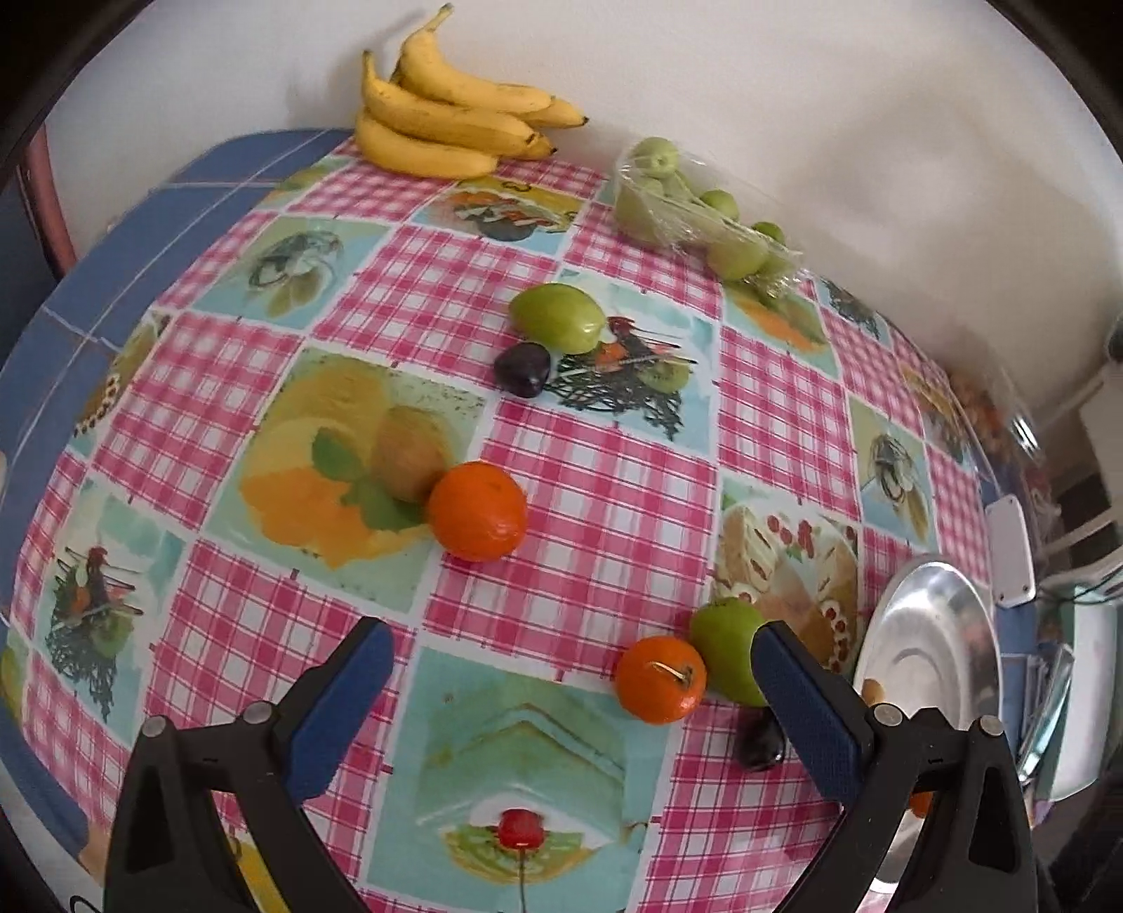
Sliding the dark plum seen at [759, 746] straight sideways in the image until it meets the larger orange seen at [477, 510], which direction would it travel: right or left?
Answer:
left
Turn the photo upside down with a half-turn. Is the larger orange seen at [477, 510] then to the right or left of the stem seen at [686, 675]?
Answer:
right
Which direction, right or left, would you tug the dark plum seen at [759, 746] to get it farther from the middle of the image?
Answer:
right
